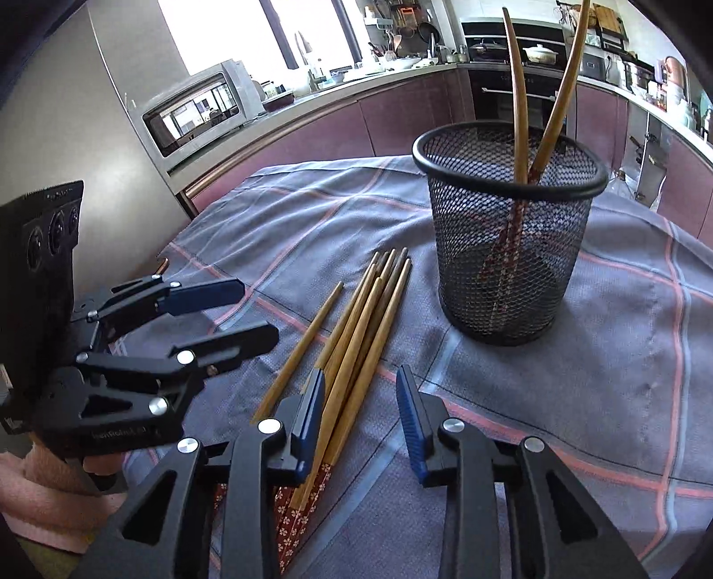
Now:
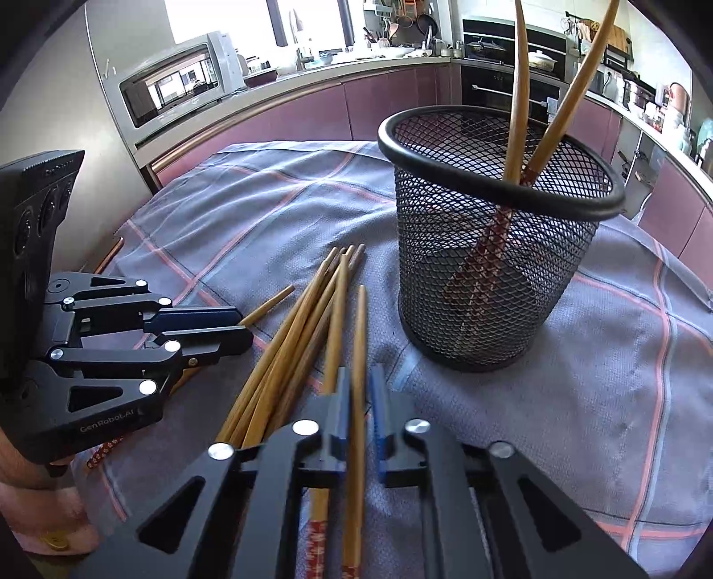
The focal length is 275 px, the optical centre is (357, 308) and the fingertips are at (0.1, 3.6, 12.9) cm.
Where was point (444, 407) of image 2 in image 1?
[485, 375]
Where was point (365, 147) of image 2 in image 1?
[392, 162]
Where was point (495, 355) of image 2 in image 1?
[525, 329]
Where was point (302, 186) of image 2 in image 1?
[340, 202]
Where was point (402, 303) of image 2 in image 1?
[442, 292]
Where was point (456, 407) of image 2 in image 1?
[495, 376]
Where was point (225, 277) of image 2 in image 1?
[280, 285]
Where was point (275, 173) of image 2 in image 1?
[312, 191]
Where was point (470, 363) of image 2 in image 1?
[504, 337]
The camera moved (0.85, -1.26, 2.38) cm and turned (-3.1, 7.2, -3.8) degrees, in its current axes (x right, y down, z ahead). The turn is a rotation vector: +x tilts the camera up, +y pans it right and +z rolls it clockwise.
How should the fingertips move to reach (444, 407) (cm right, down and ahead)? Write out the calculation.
In image 1: (485, 375)
Lens distortion: significant, but it mostly cancels in the depth
With the camera's turn undone = (485, 375) rotated by (3.1, -7.2, 3.8) degrees = (440, 363)
Parallax in y = 363 - 407 = -44 px
Pixels from centre = 363 - 308 = 55 px
Depth = (focal length × move down - pixels from centre × move ahead) / parallax = (275 × (-1.26) - 55 × 2.38) / (-44) = (-346.5 - 130.9) / (-44) = -477.4 / (-44) = 10.8 cm
Right of the camera ≈ 3.7 cm
Down from the camera ≈ 4.2 cm
Offset = (right, down, depth) - fingertips = (3.7, 4.2, 10.8) - (0.1, 3.6, 12.9) = (3.6, 0.6, -2.1) cm
Between the fingers? maybe
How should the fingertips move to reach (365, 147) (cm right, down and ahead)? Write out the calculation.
In image 1: (392, 162)
Lens distortion: too large to triangulate
Estimated depth ≈ 26.6 cm
Right of the camera ≈ 0.8 cm
Down from the camera ≈ -17.9 cm
Offset = (right, down, depth) - fingertips = (0.8, -17.9, 26.6) - (0.1, 3.6, 12.9) = (0.7, -21.5, 13.7) cm
Between the fingers? no
